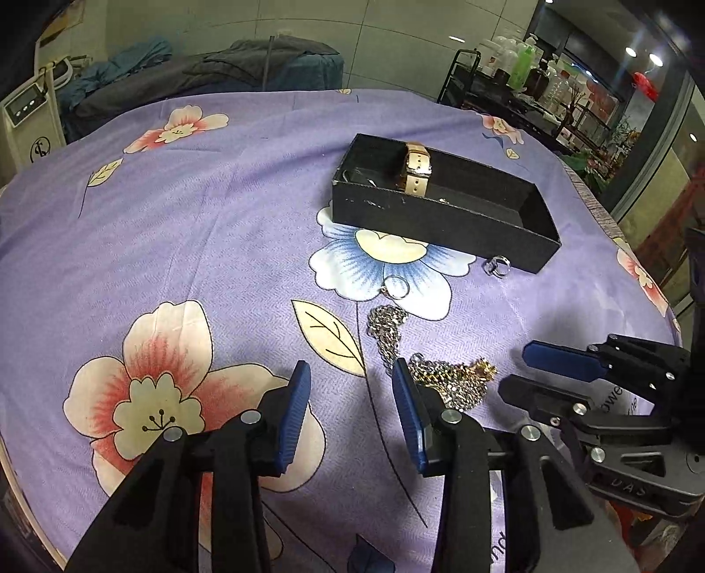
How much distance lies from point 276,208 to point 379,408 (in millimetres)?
177

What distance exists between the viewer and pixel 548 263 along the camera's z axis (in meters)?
0.22

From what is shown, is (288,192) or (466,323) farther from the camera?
(288,192)

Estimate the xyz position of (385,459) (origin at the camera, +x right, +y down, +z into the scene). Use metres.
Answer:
(0.017, 0.084, 0.121)

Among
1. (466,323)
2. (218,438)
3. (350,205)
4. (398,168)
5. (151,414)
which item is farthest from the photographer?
(398,168)

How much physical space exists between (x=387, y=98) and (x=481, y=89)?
1.392ft

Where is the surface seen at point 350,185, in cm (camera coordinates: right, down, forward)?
(-0.2, -8.1, 18.6)

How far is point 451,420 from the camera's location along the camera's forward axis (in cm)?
7.4

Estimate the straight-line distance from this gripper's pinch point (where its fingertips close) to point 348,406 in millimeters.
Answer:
25

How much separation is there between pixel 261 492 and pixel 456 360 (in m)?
0.14

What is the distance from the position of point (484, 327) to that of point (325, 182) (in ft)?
0.63

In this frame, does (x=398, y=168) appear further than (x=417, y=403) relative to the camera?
Yes

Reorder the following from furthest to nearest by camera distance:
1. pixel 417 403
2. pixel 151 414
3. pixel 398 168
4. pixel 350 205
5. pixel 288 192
1. pixel 398 168
2. pixel 288 192
3. pixel 350 205
4. pixel 151 414
5. pixel 417 403

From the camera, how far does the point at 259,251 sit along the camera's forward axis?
0.19 meters

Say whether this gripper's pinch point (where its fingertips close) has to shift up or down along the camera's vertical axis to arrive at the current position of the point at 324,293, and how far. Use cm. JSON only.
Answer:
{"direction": "up", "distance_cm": 3.7}

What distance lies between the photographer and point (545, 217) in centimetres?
20.3

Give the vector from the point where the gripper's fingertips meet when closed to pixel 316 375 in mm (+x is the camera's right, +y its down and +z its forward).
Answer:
(-20, 9, 14)

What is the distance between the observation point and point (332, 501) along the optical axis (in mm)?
105

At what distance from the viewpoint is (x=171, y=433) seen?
2.45 inches

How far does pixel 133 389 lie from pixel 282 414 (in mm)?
114

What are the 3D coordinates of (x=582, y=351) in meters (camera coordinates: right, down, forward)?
(0.139, 0.033, 0.116)

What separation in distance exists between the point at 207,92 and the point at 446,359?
3.245 ft

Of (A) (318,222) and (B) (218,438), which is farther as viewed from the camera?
(A) (318,222)

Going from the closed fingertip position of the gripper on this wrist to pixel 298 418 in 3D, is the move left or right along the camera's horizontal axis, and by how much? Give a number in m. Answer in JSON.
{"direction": "left", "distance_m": 0.019}

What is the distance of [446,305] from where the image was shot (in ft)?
0.60

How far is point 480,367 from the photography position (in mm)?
157

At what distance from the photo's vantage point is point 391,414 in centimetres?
13.6
